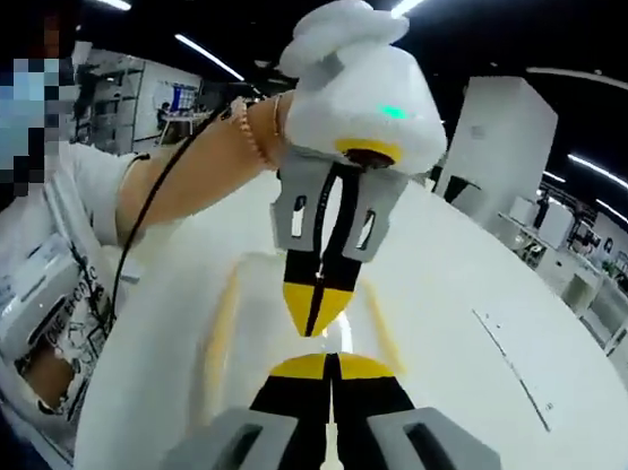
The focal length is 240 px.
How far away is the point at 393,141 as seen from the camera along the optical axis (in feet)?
0.249

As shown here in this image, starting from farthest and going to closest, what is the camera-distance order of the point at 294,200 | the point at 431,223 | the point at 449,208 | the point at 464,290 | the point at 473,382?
the point at 449,208
the point at 431,223
the point at 464,290
the point at 473,382
the point at 294,200

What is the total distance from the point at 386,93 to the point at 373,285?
344mm

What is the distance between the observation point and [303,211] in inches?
5.50

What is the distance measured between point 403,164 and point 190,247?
1.202 ft

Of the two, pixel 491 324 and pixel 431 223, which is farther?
pixel 431 223

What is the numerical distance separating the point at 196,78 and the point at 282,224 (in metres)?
6.258

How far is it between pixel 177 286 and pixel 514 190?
3256mm

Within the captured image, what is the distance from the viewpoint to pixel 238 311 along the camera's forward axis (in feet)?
0.890

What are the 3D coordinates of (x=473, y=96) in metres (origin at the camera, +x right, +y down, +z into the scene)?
(2.278, -2.114, 2.494)

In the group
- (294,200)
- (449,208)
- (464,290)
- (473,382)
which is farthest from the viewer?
(449,208)

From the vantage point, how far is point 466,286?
0.437 metres

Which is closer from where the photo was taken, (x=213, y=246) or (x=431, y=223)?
(x=213, y=246)

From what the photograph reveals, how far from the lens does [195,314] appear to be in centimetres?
24.8

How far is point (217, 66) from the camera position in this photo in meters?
4.251

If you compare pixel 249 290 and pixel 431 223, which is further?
pixel 431 223

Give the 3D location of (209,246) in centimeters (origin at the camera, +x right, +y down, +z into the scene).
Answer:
(-17.6, 1.8, 37.7)

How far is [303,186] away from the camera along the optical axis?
137 mm

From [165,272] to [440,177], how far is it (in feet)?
12.445

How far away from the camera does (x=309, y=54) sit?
0.264 ft

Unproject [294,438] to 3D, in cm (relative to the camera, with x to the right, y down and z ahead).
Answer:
(-0.6, 5.3, 4.5)

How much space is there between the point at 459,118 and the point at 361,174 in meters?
3.884

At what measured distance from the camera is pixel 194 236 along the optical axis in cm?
39.4
